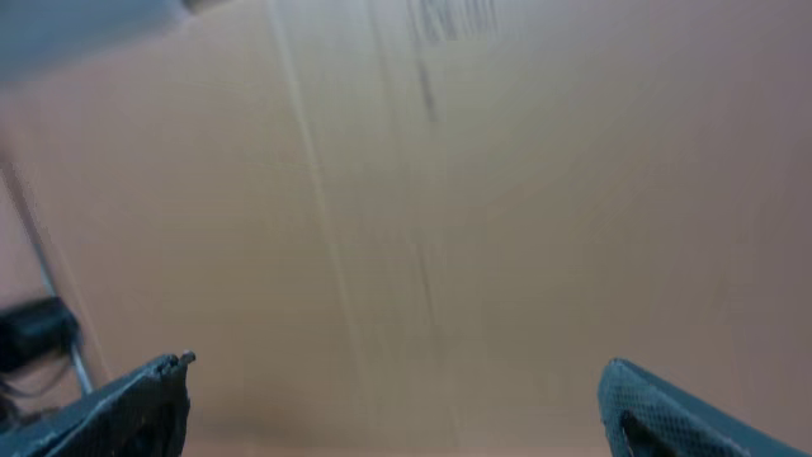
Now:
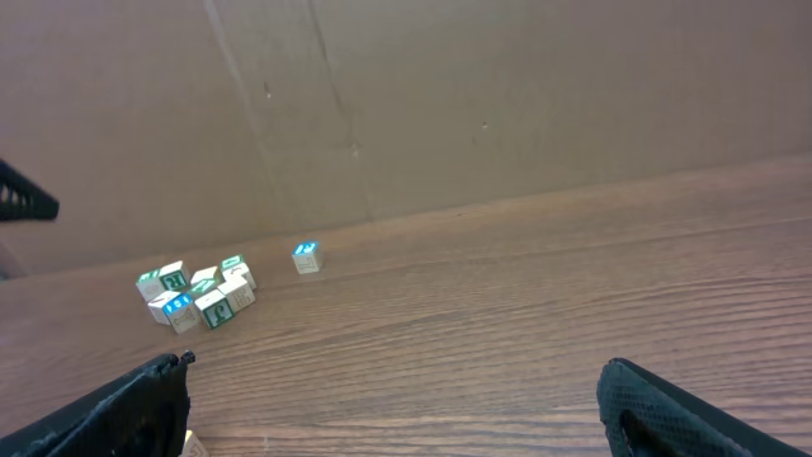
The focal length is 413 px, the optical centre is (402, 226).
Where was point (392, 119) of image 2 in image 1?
[483, 355]
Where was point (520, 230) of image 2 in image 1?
out of view
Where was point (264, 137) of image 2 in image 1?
[360, 354]
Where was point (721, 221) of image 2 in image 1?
out of view
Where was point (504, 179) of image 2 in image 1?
[593, 422]
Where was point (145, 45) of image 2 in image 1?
[268, 269]
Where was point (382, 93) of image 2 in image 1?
[475, 332]
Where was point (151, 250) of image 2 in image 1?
[239, 431]
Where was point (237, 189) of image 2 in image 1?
[329, 393]
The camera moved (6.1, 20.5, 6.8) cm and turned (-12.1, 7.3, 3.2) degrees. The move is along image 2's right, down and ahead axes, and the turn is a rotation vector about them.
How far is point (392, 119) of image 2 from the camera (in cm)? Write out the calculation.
Match in image 1: (483, 355)
Lens distortion: small
Without the rotation = (483, 355) rotated by (12.1, -7.3, -3.2) degrees = (431, 260)
Disparity in y = 260 - 119 = 141 px
Pixels from centre = 260 - 226 = 34 px
Depth = (focal length · move down - pixels from centre · move ahead) / disparity = (413 · 20.5 - 34 · 6.8) / 141 = (8466.5 - 231.2) / 141 = 8235.3 / 141 = 58.4 cm
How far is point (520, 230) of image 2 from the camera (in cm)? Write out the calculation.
Match in image 1: out of view, so can't triangulate
Estimated depth ≈ 52.1 cm
